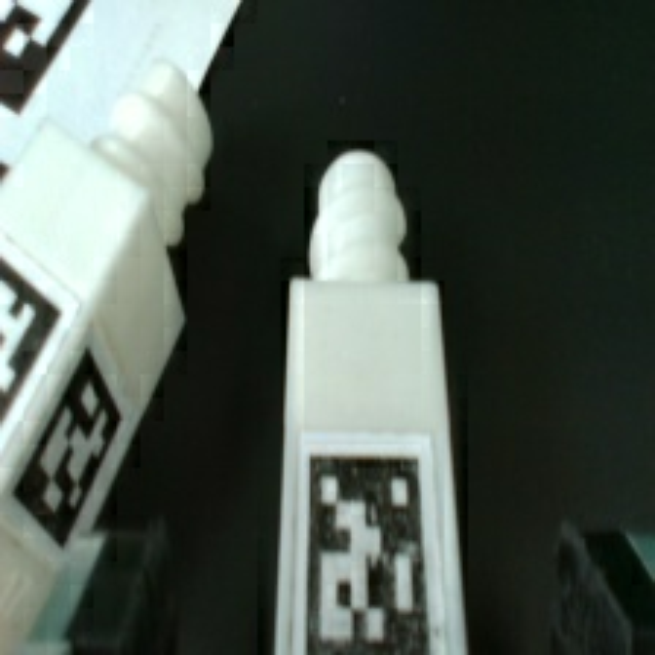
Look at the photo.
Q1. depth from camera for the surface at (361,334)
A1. 3.5 inches

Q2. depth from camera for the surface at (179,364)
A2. 4.7 inches

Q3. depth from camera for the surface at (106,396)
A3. 3.9 inches

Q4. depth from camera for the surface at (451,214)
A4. 5.4 inches

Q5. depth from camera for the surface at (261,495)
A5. 4.3 inches

